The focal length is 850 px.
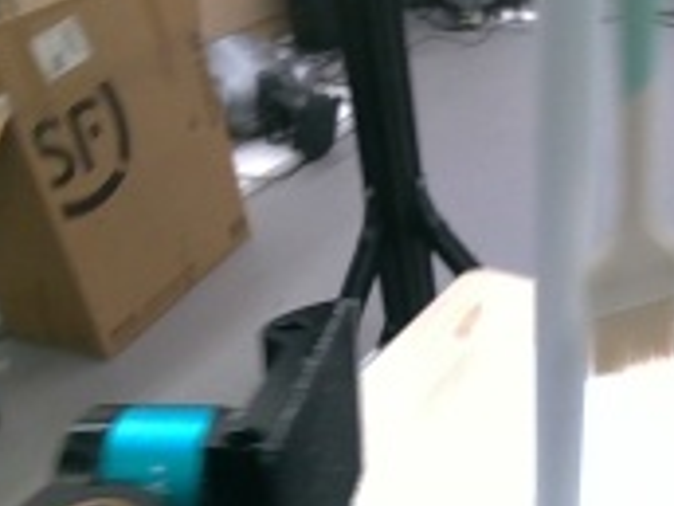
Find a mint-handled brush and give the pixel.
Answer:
(636, 276)

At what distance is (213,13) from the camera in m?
3.140

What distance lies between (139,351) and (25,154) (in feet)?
1.451

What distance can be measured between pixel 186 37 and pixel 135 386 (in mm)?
711

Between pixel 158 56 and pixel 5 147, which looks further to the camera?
pixel 158 56

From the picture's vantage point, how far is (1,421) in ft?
5.424

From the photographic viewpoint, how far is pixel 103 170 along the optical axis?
67.14 inches

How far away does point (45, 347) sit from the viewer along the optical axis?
184.6cm

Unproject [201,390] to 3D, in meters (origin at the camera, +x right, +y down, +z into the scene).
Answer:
(-0.246, 0.259, 1.635)

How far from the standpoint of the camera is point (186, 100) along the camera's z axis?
1.862 meters

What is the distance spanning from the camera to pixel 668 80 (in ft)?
8.279

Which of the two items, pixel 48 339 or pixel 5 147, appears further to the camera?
pixel 48 339

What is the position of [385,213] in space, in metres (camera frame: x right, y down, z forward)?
(0.087, -0.064, 1.445)

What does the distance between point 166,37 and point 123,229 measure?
15.36 inches

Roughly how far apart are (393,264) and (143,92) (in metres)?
0.634

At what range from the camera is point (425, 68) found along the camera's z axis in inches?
114.40

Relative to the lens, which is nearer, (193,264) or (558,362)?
(558,362)

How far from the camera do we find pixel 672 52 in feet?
8.961
